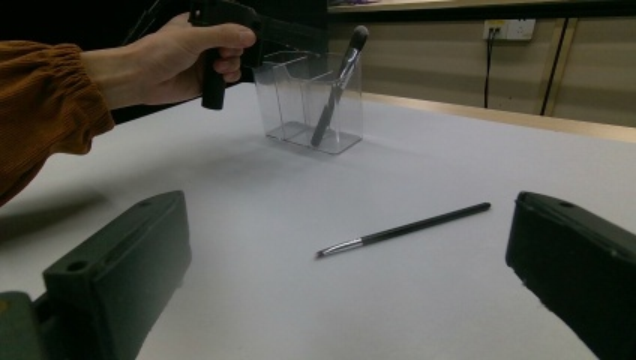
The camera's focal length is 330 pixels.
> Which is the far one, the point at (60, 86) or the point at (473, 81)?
Ranking the point at (60, 86) and the point at (473, 81) by depth, the farther comes out as the point at (473, 81).
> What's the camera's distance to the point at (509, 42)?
The picture puts the point at (509, 42) at a depth of 127.7 cm.
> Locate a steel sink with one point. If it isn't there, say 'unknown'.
unknown
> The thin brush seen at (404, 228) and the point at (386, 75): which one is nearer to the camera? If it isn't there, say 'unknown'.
Of the point at (386, 75) and the thin brush seen at (404, 228), the one nearer the lens is the thin brush seen at (404, 228).
